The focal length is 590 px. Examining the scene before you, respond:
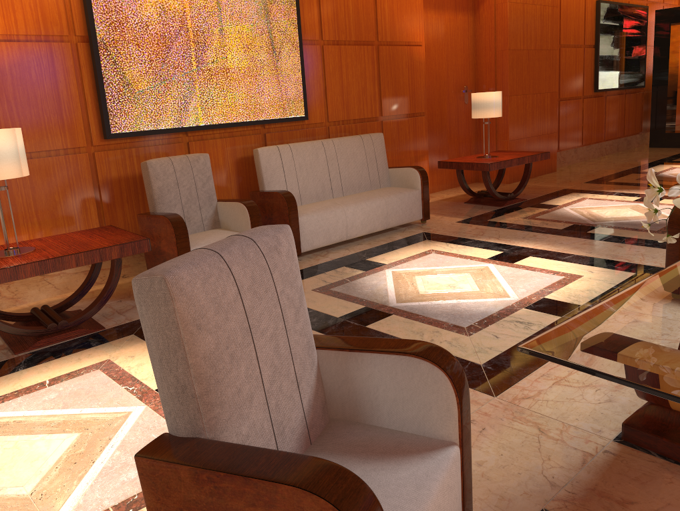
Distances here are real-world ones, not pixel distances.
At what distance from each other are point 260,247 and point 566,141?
8909mm

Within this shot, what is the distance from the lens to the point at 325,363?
1793 mm

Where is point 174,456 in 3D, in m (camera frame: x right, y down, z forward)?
(-0.36, 0.43, 1.30)

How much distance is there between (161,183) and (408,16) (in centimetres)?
371

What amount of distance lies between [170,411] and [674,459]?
5.75ft

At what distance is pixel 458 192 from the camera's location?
7.77 meters

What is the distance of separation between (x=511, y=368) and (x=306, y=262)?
2412mm

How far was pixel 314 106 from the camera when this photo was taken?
5.85 m

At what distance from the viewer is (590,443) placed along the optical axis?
2.22 m

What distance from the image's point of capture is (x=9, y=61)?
400cm

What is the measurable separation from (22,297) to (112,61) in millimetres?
1872

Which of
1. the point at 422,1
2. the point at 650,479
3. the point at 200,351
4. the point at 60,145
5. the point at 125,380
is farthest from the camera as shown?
the point at 422,1

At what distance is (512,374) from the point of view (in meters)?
2.78

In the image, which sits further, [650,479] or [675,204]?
[675,204]

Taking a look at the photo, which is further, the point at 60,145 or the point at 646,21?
the point at 646,21

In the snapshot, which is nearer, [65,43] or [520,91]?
[65,43]

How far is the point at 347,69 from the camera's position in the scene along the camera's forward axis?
19.9 ft

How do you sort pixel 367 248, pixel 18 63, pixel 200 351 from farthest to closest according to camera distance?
pixel 367 248, pixel 18 63, pixel 200 351

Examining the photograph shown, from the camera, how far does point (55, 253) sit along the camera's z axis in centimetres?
350

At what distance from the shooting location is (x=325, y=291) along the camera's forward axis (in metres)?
4.16

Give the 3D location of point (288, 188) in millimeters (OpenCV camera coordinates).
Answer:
(-462, -602, 5333)

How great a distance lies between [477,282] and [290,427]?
2.77 metres

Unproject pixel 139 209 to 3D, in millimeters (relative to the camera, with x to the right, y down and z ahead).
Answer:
(-1625, -378, 4796)
